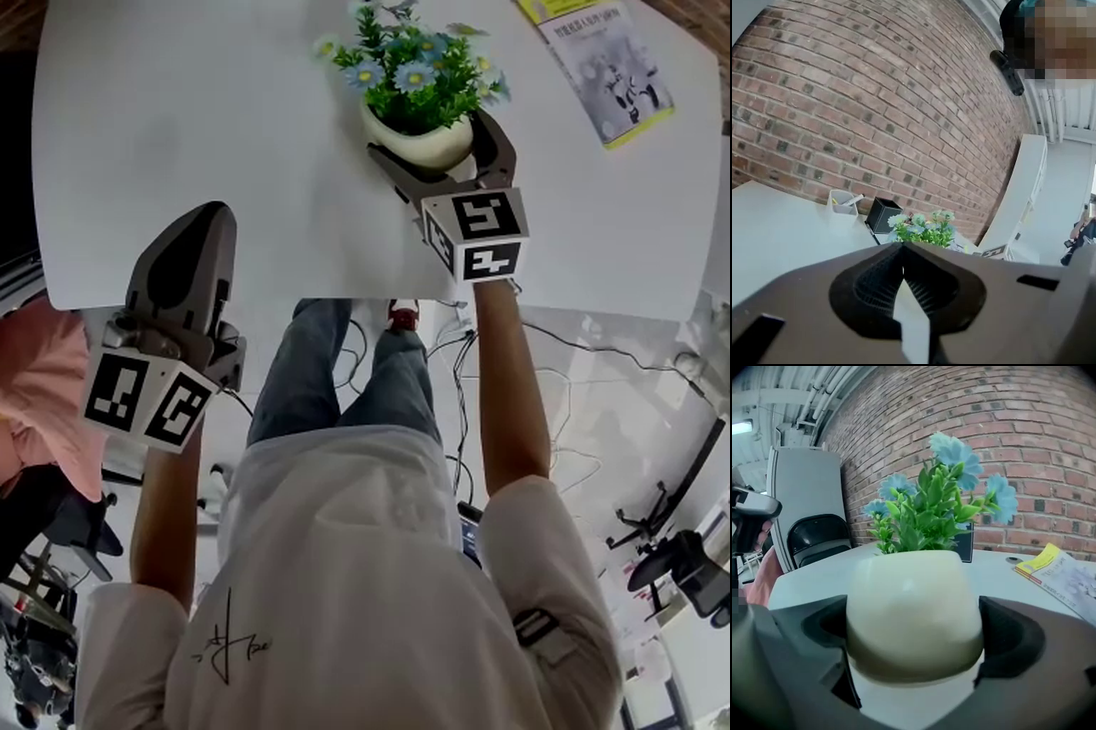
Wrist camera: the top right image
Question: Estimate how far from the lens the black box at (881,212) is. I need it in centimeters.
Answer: approximately 43.7 cm

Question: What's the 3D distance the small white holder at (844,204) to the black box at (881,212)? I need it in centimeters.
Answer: approximately 13.9 cm

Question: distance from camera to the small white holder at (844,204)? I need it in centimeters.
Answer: approximately 41.6 cm

